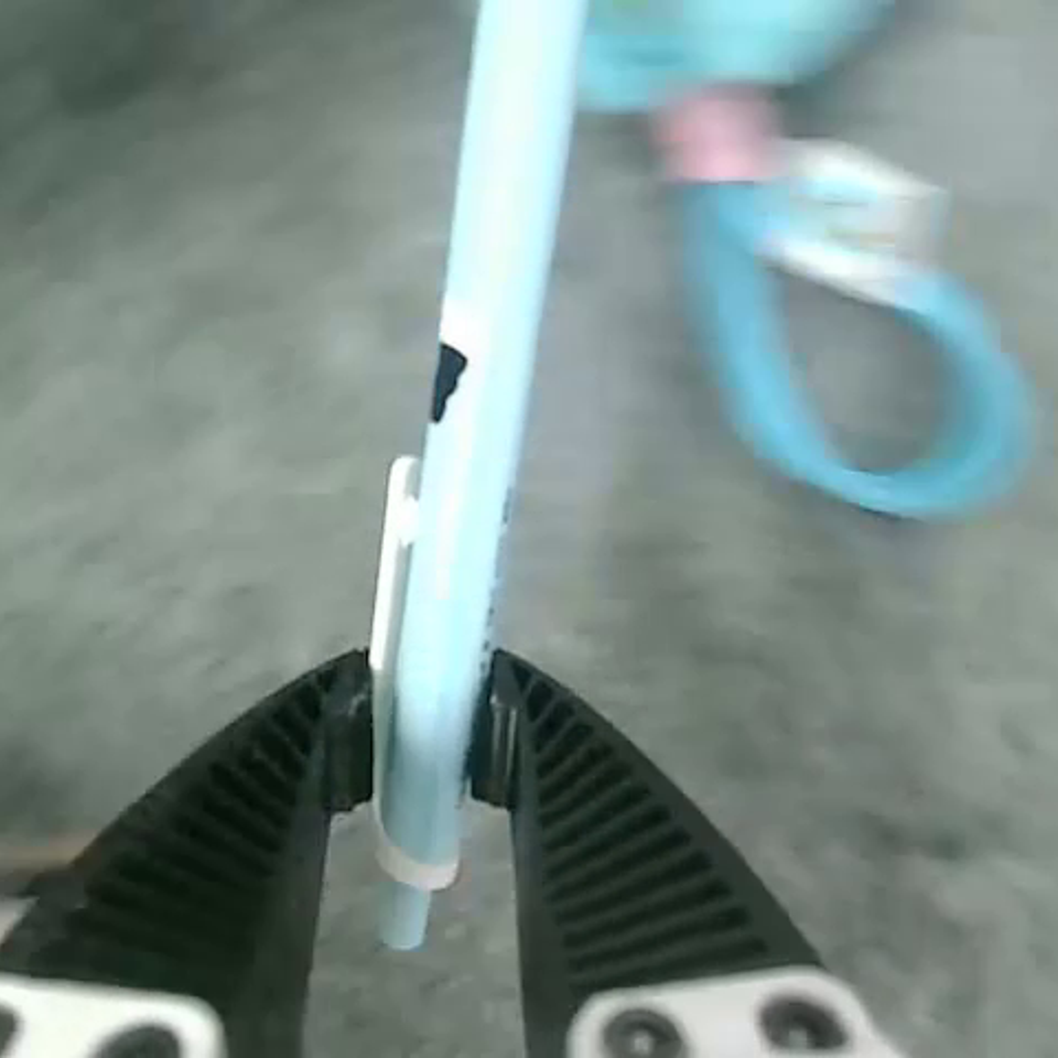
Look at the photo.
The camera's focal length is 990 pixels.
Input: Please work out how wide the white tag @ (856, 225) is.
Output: About 2.7 cm.
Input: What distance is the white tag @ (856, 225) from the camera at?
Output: About 20.9 cm.
